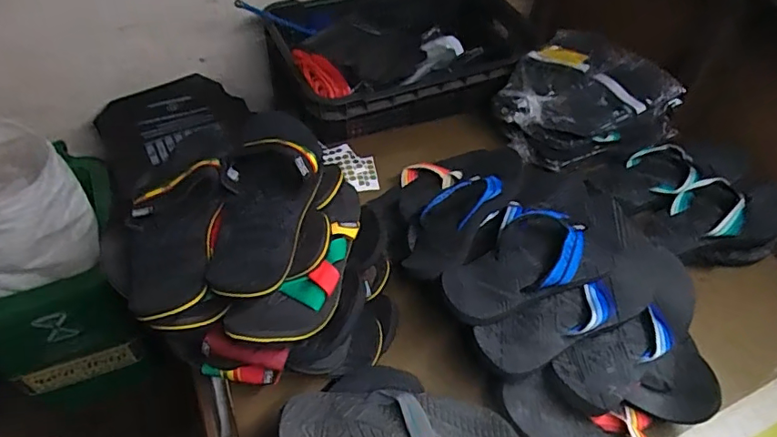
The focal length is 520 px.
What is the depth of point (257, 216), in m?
0.556
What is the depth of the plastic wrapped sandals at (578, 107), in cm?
96.9
